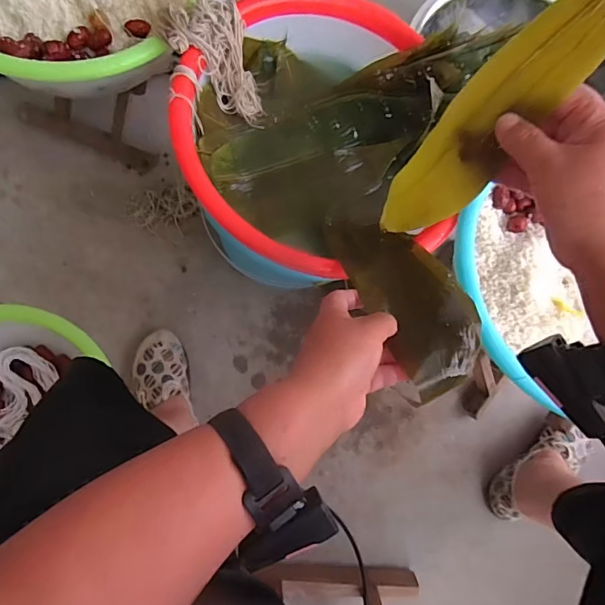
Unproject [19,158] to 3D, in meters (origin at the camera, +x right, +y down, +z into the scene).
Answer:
(-0.553, -0.282, 0.828)

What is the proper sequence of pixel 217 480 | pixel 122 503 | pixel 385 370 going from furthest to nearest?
pixel 385 370
pixel 217 480
pixel 122 503

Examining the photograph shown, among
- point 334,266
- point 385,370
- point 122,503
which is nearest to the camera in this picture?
point 122,503

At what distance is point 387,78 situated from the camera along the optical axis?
59.3 centimetres

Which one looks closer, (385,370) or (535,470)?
(385,370)

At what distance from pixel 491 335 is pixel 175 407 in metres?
0.463

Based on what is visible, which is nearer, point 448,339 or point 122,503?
point 122,503

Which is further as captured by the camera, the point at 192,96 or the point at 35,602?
the point at 192,96

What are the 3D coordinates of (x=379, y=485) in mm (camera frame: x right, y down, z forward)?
(133, 323, 820)

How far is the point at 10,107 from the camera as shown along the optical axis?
0.836 m

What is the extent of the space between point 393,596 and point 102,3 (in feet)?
3.280

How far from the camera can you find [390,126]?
23.91 inches

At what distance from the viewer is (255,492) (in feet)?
0.916

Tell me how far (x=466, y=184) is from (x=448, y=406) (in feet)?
1.858

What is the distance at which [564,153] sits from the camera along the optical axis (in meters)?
0.310

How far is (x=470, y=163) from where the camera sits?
0.376 metres

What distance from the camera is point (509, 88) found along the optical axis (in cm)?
33.0

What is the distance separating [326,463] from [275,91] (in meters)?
0.616

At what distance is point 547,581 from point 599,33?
802 mm

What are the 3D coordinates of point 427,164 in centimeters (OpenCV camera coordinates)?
(10.6, -11.9, 40.2)

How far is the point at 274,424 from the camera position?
299 millimetres

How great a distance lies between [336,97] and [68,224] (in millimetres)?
546

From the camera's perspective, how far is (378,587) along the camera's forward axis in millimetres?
763
